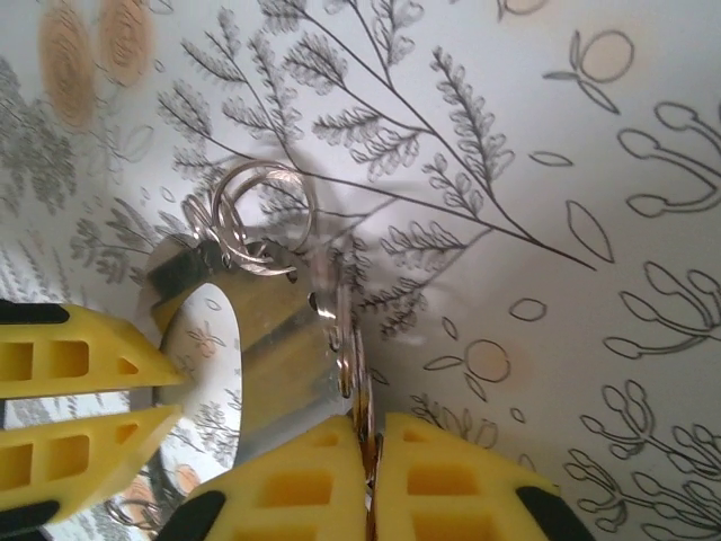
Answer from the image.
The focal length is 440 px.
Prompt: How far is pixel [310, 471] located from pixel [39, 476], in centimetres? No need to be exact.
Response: Around 10 centimetres, point to point.

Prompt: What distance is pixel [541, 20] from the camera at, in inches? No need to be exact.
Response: About 3 inches.

